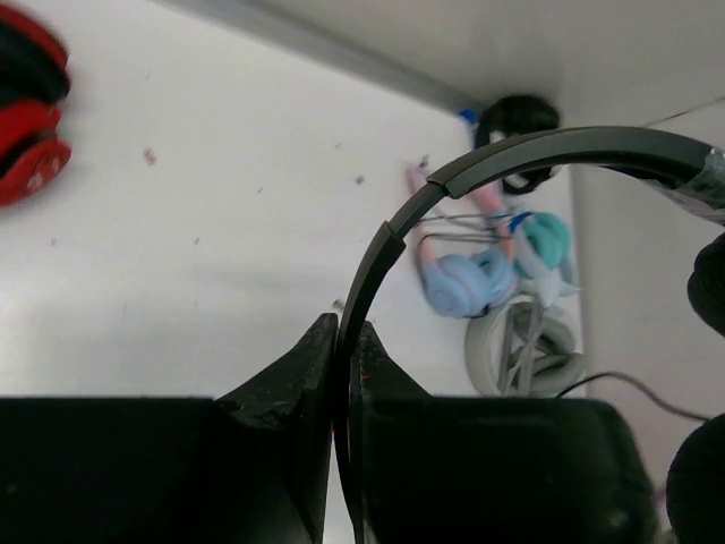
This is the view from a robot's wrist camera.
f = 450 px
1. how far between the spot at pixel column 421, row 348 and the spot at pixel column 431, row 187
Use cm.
around 52.3 centimetres
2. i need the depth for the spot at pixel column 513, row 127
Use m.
around 0.758 metres
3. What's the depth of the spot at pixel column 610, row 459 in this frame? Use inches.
around 1.2 inches
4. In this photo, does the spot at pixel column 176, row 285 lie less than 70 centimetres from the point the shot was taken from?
yes
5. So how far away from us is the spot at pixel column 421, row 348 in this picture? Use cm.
around 61.2 centimetres
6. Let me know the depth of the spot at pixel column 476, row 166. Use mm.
around 105 millimetres
